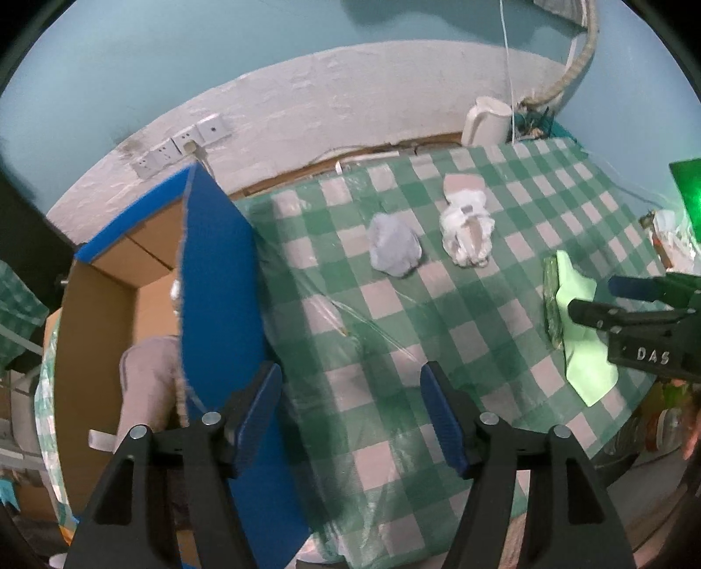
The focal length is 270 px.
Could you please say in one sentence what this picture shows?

A gripper's two dark jaws reach over a table with a checked cloth, where a few bundled fabric items lie near a blue and brown cardboard box.

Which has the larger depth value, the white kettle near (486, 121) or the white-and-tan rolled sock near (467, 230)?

The white kettle is the more distant one.

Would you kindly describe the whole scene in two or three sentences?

A table with a green and white checked covering stands against a wall painted blue above and white below. A grey bundle, a white-and-tan bundle and a pale green item lie on it, with an open cardboard box on the left and a white jug-like container at the back. Dark gripper jaws are in the foreground, and part of another gripper is visible on the right.

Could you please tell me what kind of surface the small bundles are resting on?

They are on a table with a green and white checked covering.

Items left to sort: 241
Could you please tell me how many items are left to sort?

241 items

